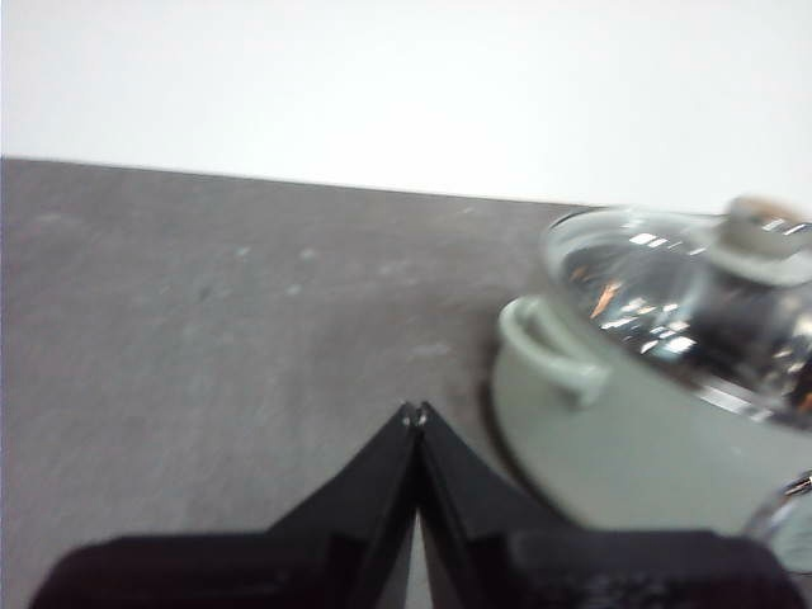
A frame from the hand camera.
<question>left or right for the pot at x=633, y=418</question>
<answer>right</answer>
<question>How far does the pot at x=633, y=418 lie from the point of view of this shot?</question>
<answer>11.6 in</answer>
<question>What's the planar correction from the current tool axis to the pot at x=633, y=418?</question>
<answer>4.4 in to the right, 3.3 in down</answer>
